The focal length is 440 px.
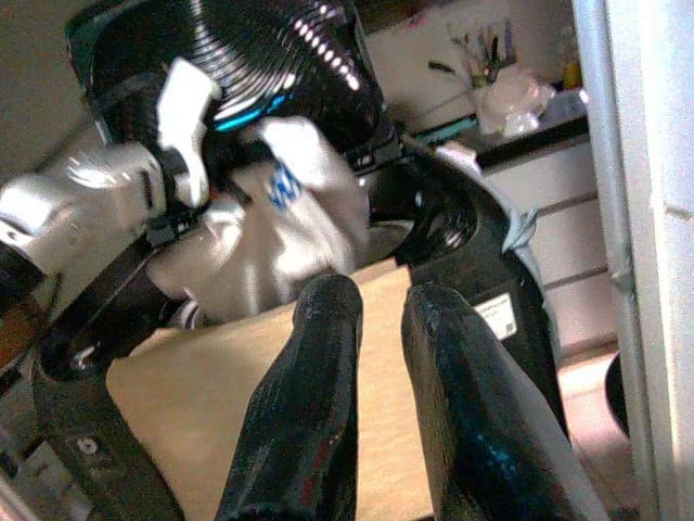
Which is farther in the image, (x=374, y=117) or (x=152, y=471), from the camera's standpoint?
(x=374, y=117)

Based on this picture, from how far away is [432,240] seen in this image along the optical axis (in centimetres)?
50.1

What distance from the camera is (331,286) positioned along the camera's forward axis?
0.297 ft

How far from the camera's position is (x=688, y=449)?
385 millimetres

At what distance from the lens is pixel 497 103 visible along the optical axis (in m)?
1.091

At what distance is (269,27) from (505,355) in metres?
0.702

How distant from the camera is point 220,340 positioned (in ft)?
1.463

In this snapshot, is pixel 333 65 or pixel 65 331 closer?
pixel 65 331

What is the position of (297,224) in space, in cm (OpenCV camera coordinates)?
(-5.4, -3.3, 48.7)

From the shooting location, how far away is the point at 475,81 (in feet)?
4.224

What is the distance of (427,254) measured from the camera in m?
0.473

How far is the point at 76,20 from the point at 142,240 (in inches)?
13.96

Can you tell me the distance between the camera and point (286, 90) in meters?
0.687

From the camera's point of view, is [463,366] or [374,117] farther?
[374,117]

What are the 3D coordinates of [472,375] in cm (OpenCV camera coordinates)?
(1.9, 1.8, 6.5)

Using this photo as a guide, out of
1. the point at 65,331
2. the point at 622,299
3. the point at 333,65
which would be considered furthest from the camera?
the point at 333,65

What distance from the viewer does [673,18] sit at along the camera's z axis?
0.842ft

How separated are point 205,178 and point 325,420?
439 mm

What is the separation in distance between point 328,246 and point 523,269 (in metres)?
0.206

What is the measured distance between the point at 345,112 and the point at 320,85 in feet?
0.214

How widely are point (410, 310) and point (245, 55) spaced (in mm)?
676

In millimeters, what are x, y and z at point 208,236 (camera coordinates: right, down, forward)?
(-153, -20, 488)

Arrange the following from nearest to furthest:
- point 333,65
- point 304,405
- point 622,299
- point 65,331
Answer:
point 304,405, point 622,299, point 65,331, point 333,65
